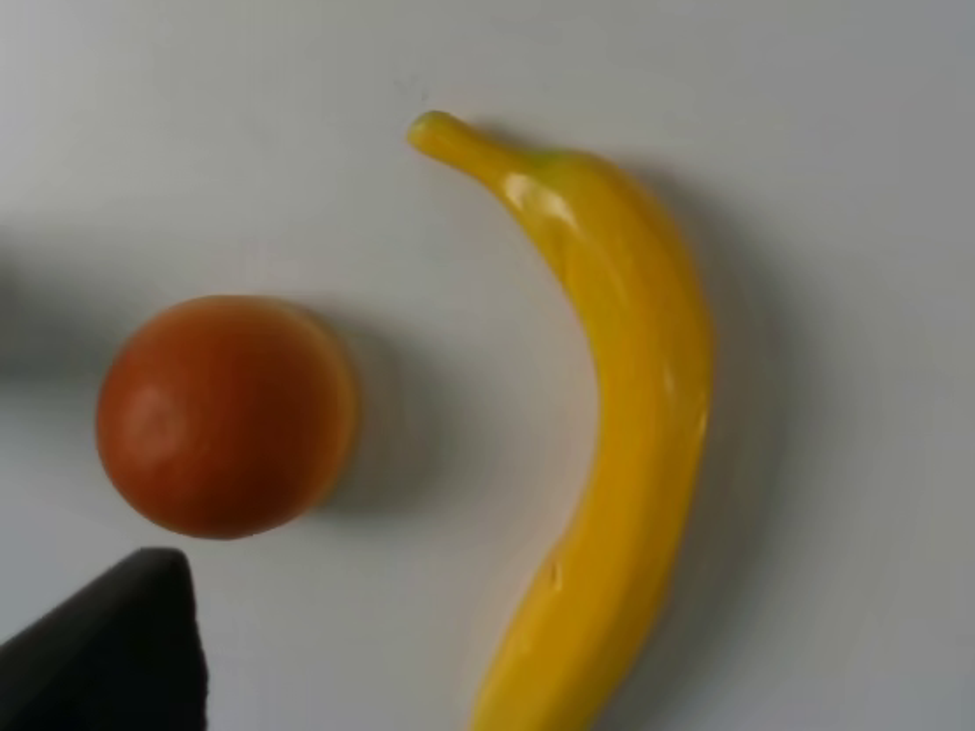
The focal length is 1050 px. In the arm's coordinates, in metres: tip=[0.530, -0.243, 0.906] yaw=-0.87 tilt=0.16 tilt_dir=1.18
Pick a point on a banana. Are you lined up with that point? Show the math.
Banana: at (615, 252)
Where the gripper would land: (619, 291)
Error right in the image ≈ -0.001 m
Error up in the image ≈ 0.009 m
Image right, in the arm's axes = (cos(yaw), sin(yaw)) = (cos(-0.87), sin(-0.87)) = (0.645, -0.764)
Image up, in the arm's axes = (-sin(yaw), cos(yaw)) = (0.764, 0.645)
Move = error right · image right + error up · image up = -0.001 · (0.645, -0.764) + 0.009 · (0.764, 0.645) = (0.006, 0.007) m
Target = tip + move = (0.530, -0.243) + (0.006, 0.007) = (0.536, -0.236) m
Distance to move = √(0.006² + 0.007²) = 0.009 m
Lined up (within 0.02 m)? 0.009 < 0.02, so yes
